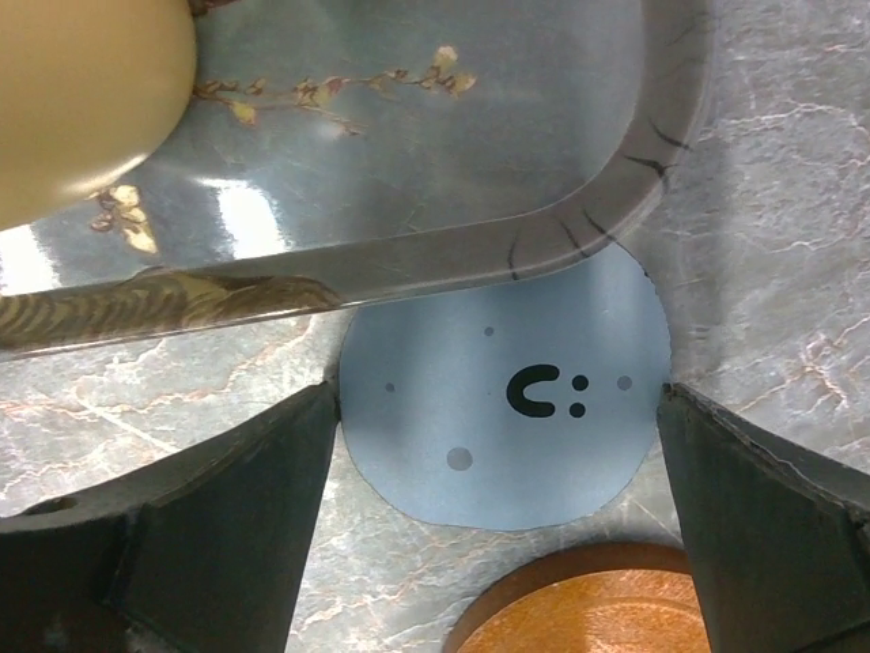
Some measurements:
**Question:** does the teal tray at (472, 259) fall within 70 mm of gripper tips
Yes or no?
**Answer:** yes

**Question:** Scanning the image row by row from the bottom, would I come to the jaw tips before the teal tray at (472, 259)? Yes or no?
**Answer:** yes

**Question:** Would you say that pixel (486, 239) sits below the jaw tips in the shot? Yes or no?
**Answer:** no

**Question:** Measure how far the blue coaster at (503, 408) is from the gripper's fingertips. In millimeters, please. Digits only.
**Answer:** 6

